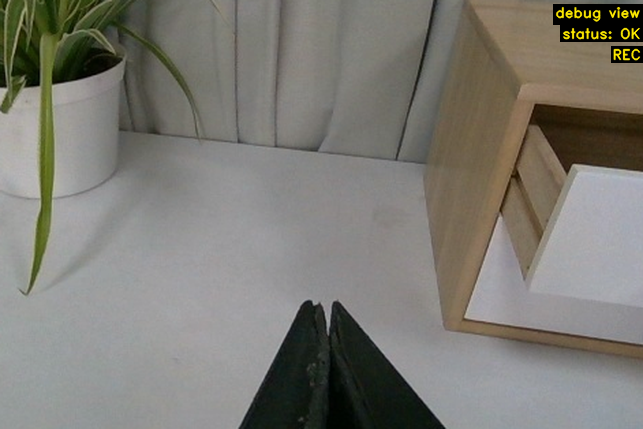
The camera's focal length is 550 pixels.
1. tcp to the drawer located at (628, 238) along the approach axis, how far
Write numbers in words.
One hundred fifty-three millimetres.
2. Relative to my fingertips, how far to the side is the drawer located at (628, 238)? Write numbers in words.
One hundred seventy-four millimetres to the right.
